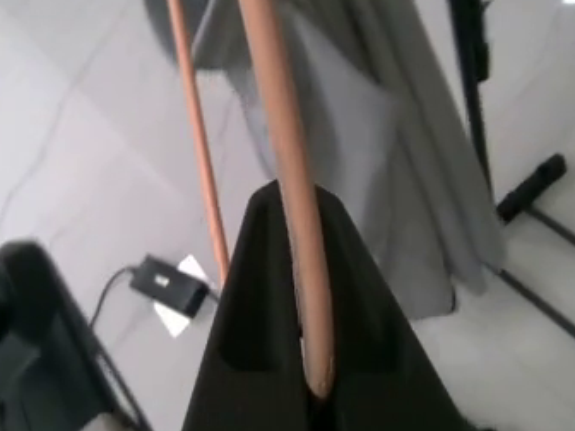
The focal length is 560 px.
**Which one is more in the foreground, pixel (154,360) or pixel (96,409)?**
Pixel (96,409), by the look of it.

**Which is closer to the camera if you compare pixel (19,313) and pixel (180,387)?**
Pixel (19,313) is in front.

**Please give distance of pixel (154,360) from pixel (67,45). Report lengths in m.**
Roughly 1.45 m in a straight line.

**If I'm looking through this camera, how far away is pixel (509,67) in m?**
It's 1.37 m away.

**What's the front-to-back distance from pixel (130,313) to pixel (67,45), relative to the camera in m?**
That's about 0.75 m.

